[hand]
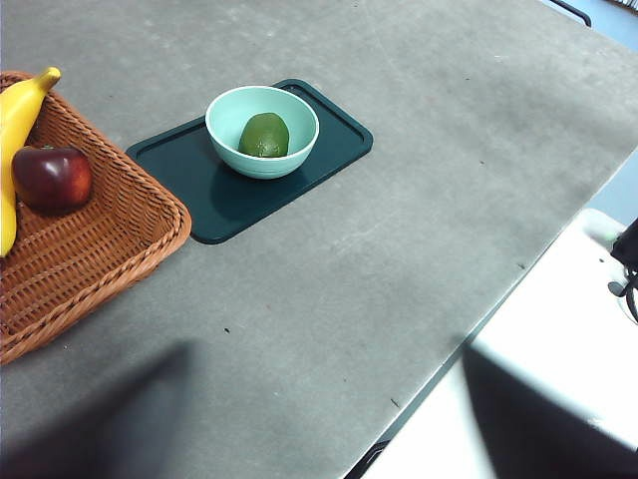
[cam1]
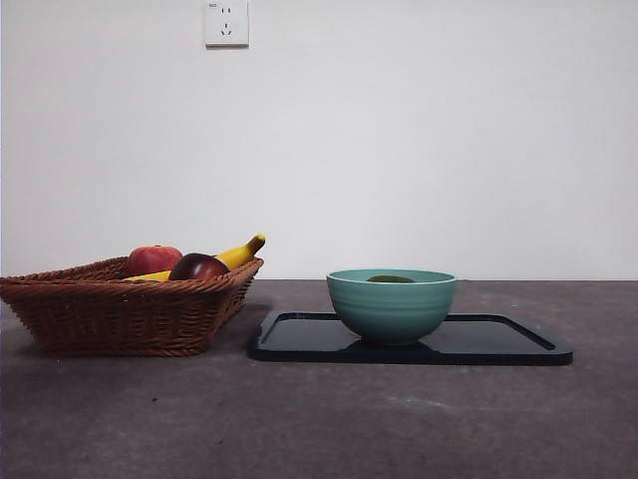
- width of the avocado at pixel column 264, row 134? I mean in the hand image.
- 2.1 inches
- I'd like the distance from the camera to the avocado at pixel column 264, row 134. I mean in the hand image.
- 19.8 inches
